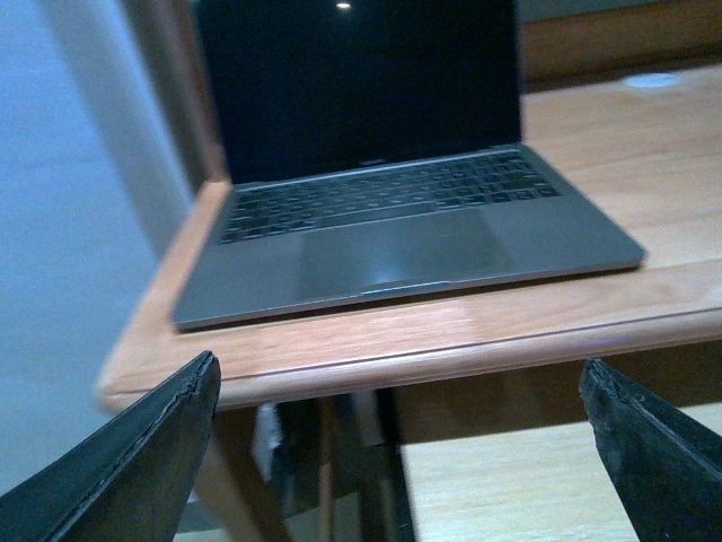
Measure the gap from the fingertips to the laptop at (395, 226). Report lengths in cm.
Answer:
25.2
